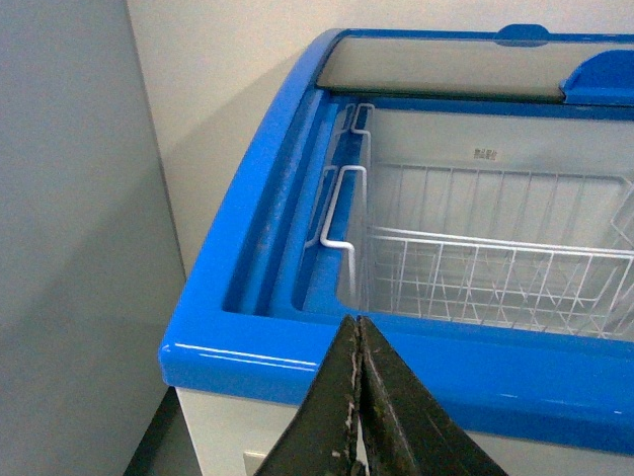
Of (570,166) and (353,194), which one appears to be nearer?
(353,194)

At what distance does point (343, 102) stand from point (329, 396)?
362 millimetres

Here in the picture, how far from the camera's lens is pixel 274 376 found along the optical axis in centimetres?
15.9

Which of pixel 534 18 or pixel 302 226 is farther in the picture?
pixel 534 18

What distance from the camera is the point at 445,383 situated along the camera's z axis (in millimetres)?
148

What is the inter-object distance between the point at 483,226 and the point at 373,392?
651mm

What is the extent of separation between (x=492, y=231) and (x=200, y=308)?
605mm

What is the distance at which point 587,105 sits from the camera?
1.072 ft

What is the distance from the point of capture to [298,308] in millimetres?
213

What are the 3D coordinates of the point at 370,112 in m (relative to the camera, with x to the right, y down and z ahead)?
(0.073, -0.172, 0.559)

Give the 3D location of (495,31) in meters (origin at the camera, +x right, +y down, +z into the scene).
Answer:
(0.264, -0.305, 0.597)

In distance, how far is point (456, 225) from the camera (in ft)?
2.225

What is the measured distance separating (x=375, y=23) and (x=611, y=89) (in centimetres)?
39.2

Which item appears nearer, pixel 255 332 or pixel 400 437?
pixel 400 437

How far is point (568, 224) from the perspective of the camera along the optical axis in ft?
2.109

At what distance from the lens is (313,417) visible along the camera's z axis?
6.6 cm

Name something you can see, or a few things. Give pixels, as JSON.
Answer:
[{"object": "grey panel", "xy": [65, 250]}]

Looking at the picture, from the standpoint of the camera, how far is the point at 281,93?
33.8cm
